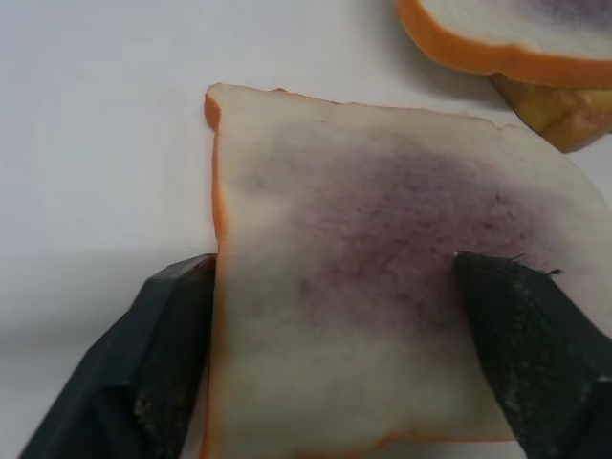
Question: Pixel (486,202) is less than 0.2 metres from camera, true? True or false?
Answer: True.

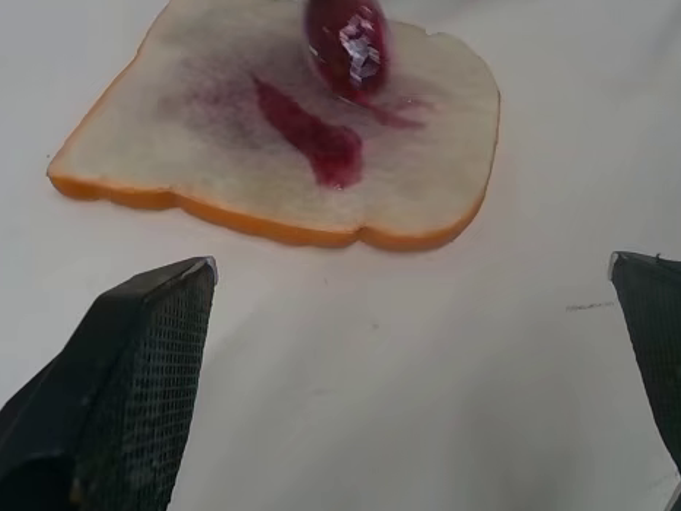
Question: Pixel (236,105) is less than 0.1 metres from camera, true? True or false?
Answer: False.

